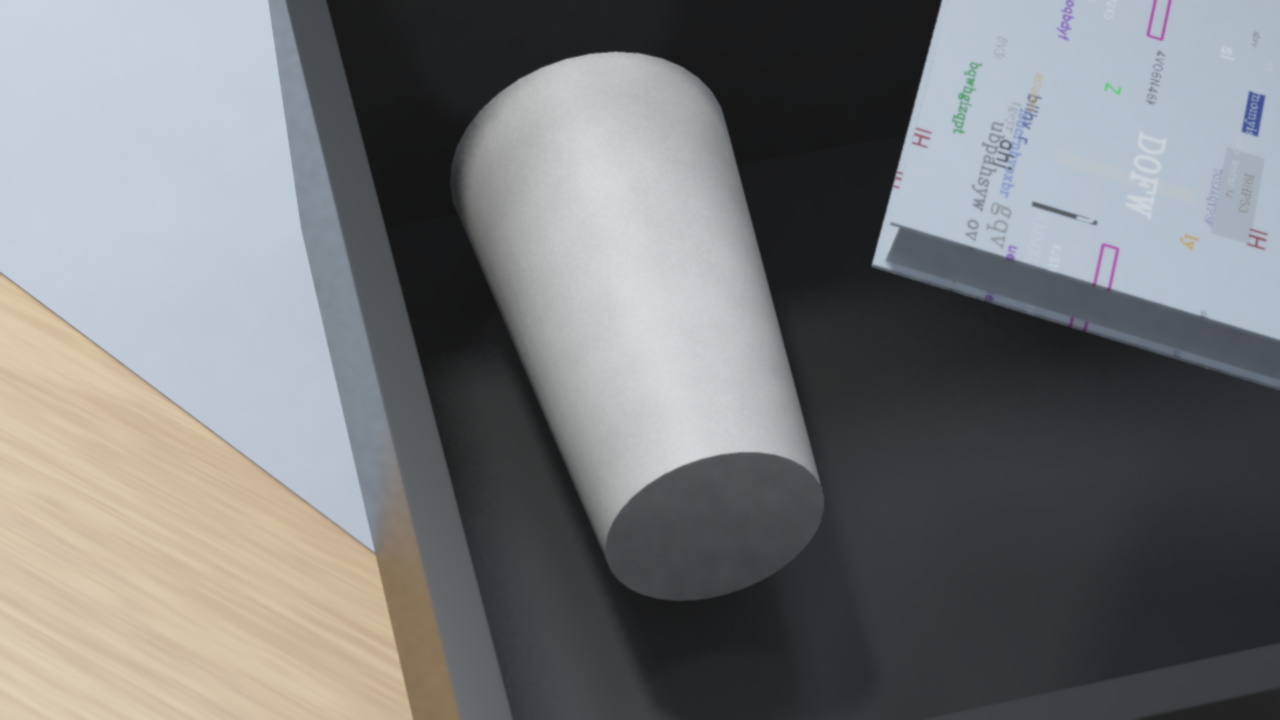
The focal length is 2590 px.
[request] Please determine how far apart pixel <512, 660> and the cup at <643, 318> are. A rough figure will do.
[reply] The distance is about 8 cm.
[request] How far does the cup at <643, 318> lie from the point of view of this shot? A rough figure will do.
[reply] About 53 cm.
[request] Please report the distance between the lens and pixel <741, 250>. A rough figure will do.
[reply] About 55 cm.
